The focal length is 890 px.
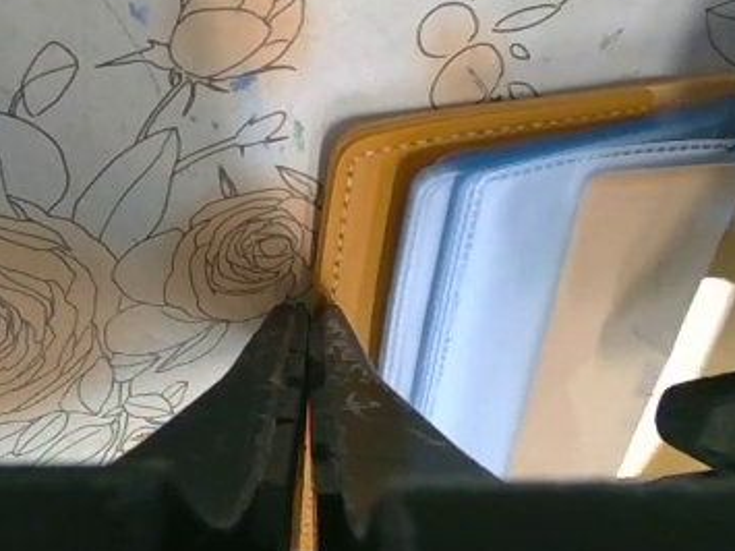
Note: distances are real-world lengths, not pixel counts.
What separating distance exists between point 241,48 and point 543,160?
52mm

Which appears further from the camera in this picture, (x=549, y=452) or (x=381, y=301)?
(x=549, y=452)

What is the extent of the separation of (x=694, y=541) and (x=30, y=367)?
11.8 centimetres

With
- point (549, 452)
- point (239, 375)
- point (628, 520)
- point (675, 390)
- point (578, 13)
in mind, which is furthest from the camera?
point (549, 452)

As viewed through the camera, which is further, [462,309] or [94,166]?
[462,309]

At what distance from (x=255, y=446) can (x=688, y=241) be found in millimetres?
104

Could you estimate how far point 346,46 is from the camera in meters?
0.121

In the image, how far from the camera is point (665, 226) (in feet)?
0.518

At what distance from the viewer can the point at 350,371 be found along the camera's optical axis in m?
0.109

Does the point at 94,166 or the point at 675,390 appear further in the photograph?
the point at 675,390

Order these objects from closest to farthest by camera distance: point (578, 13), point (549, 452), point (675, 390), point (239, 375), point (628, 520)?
point (628, 520), point (239, 375), point (578, 13), point (675, 390), point (549, 452)

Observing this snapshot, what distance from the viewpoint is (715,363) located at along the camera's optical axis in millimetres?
182

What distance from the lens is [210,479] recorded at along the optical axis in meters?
0.077

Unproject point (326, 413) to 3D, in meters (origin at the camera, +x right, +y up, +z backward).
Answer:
(-0.005, -0.015, -0.096)

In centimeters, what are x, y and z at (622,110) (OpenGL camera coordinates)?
(4.2, 2.7, -14.8)

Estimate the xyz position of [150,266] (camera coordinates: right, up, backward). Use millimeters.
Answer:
(-32, 1, -131)

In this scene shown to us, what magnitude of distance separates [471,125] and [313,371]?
4.7 cm

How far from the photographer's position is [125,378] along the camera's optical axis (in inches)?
5.63

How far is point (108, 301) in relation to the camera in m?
0.132

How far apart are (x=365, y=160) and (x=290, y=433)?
0.166ft

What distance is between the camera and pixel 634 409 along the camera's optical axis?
187 mm

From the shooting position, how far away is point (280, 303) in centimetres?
14.7

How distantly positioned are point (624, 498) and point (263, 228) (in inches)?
4.13
